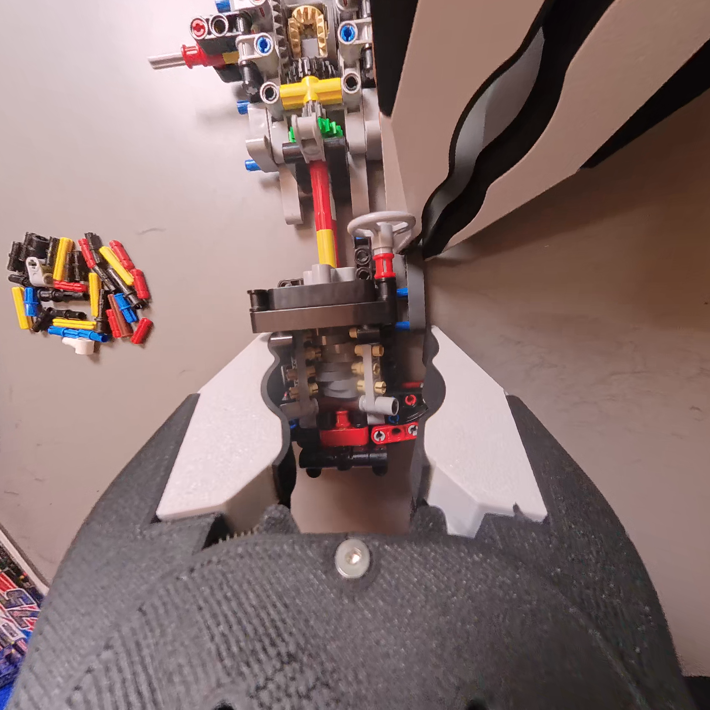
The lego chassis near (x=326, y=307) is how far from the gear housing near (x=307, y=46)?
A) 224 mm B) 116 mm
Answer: B) 116 mm
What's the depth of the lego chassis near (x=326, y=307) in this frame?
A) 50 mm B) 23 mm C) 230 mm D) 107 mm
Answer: D) 107 mm
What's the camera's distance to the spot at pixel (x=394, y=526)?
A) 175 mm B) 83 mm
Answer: A) 175 mm
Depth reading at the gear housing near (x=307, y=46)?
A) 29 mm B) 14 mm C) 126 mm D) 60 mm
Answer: C) 126 mm
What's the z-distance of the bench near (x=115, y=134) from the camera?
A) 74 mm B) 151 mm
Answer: B) 151 mm
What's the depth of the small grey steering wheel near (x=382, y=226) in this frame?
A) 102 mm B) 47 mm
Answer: A) 102 mm
